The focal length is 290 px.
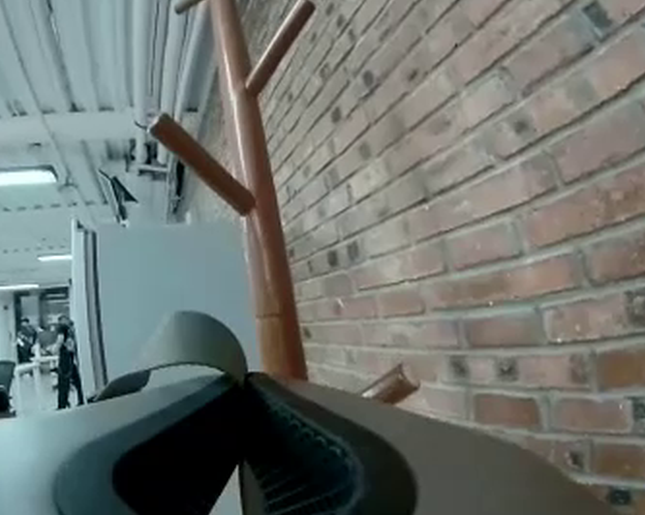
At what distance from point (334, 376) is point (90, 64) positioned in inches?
86.97

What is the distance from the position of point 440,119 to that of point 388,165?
0.417ft

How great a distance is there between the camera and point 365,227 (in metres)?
0.590

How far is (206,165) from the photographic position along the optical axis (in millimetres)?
172

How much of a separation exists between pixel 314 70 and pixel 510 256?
1.932ft

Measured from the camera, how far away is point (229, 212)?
4.397 ft

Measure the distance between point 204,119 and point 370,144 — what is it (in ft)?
5.120

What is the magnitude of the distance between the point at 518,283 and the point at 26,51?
7.873 ft

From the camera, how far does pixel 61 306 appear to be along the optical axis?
135.91 inches

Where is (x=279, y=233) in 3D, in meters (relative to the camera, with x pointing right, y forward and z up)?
(-0.031, 0.213, 0.018)

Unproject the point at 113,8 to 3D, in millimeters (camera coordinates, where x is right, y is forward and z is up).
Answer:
(-1055, 990, 1369)

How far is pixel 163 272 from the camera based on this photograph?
668 mm

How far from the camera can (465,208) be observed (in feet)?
1.343

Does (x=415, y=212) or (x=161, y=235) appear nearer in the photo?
(x=415, y=212)

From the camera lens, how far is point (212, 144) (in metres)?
1.522

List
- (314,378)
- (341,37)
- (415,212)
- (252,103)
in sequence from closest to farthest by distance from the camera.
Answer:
(252,103) → (415,212) → (341,37) → (314,378)

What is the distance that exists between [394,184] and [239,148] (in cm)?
35.8

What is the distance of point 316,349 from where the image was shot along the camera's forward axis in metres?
0.796

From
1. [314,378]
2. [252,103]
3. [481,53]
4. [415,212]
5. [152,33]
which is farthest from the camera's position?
[152,33]

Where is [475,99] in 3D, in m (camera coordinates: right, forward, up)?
(0.218, 0.362, 0.209)

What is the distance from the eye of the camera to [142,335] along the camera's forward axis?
60.9 centimetres

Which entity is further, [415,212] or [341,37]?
[341,37]
